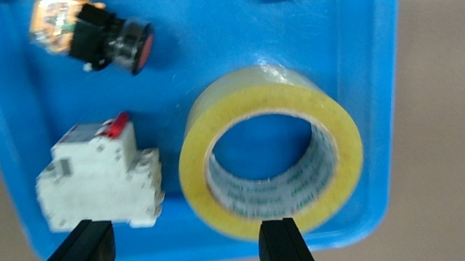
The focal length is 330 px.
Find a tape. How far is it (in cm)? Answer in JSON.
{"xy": [307, 193], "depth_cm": 22.4}
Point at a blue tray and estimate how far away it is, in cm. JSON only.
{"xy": [211, 9], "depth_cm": 21.6}
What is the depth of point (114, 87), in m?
0.23
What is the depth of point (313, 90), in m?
0.19
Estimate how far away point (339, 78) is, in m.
0.23
